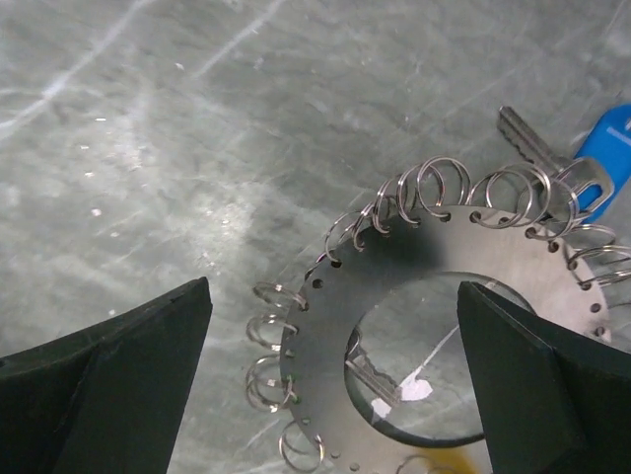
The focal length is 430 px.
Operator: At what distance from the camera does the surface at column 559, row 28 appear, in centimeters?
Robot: approximately 14.3 cm
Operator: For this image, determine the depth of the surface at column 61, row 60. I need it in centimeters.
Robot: approximately 16.6 cm
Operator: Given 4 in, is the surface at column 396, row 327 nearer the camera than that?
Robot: no
